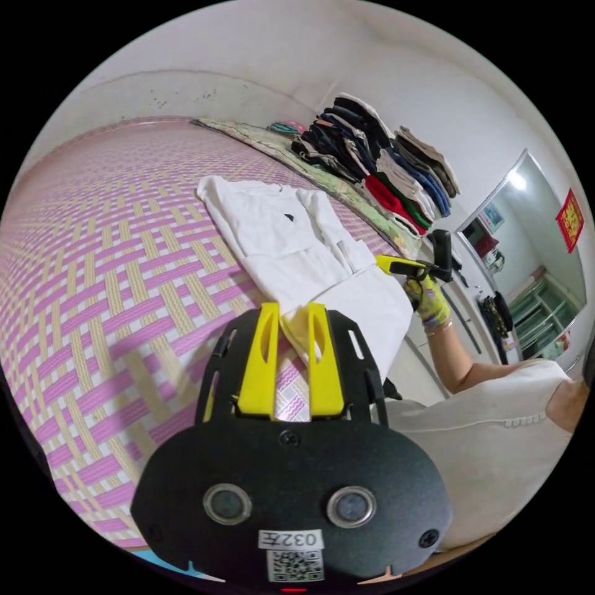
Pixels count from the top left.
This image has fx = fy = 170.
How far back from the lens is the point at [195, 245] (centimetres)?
19.0 cm
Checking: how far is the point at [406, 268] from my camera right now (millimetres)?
314 mm
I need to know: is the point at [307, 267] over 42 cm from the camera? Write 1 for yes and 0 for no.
0
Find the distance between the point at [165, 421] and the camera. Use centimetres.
8.9 cm
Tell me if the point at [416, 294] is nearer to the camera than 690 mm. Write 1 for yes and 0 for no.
1
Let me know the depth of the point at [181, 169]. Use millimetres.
295 mm
